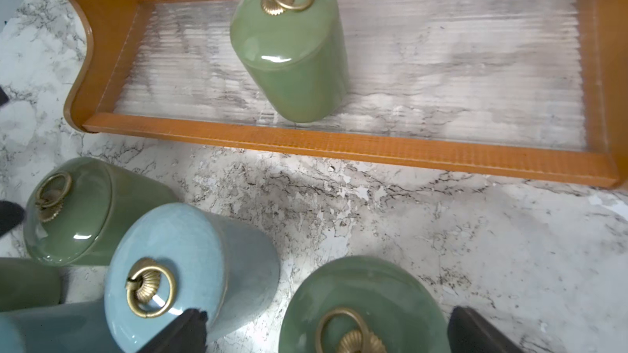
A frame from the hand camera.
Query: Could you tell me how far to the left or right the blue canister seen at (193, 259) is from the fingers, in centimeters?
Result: It's 6.7cm to the left.
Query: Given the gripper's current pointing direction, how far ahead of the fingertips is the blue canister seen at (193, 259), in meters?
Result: Estimated 0.040m.
